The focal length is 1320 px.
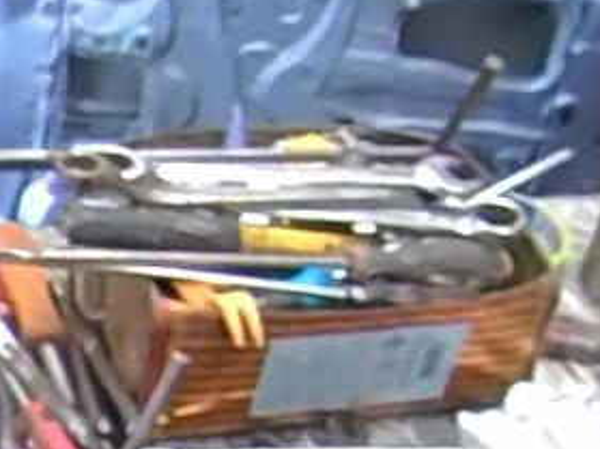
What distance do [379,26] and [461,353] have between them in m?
1.009

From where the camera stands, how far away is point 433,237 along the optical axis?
0.786 meters

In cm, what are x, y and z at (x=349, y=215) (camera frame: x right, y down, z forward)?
(2.8, -0.5, 77.8)

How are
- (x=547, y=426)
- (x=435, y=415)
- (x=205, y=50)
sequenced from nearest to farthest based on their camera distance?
(x=547, y=426), (x=435, y=415), (x=205, y=50)

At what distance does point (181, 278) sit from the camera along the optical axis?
0.701 m

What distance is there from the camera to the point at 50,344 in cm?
76.5

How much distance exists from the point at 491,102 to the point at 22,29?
625 millimetres

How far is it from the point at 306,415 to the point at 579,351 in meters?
0.204

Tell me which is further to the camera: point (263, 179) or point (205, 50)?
point (205, 50)

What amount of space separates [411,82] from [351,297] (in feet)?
3.462

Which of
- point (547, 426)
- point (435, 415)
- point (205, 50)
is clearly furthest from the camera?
point (205, 50)

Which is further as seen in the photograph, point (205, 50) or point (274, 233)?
point (205, 50)

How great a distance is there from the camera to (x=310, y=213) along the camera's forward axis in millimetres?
773

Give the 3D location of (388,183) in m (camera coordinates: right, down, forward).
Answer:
(0.052, -0.025, 0.795)

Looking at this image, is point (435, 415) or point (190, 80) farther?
point (190, 80)

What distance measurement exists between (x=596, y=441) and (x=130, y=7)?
1.065m

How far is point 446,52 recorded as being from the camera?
1754 millimetres

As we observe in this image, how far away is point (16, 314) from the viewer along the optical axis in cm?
79.3

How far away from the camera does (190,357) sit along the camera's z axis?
2.257 ft

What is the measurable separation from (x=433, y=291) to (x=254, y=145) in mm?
149

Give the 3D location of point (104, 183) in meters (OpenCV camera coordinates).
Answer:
(-0.106, -0.022, 0.709)

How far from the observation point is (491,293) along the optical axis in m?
0.761

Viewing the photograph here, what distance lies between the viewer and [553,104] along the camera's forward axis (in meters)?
1.819
